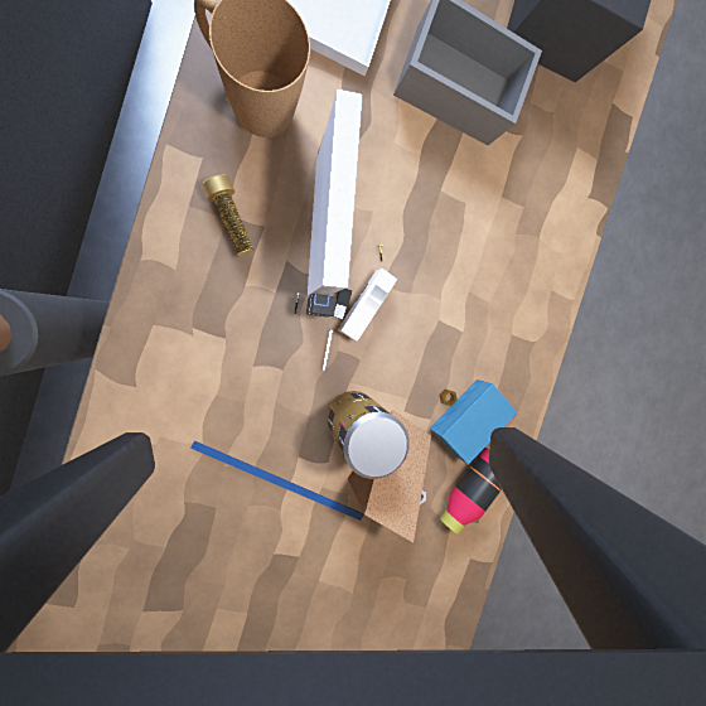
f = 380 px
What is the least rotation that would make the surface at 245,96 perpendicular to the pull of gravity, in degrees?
87
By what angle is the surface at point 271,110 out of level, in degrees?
86
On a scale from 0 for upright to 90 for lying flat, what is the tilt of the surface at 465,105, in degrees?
0
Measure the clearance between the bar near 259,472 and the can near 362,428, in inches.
3
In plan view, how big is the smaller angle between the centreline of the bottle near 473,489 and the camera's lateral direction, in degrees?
50
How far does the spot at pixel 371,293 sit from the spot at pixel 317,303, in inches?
3
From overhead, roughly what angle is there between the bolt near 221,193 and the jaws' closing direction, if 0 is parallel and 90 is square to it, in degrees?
69
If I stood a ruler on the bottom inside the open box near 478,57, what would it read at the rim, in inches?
2
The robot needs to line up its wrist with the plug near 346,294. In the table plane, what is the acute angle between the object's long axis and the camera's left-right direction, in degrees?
73
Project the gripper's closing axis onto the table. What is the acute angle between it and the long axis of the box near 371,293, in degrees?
55
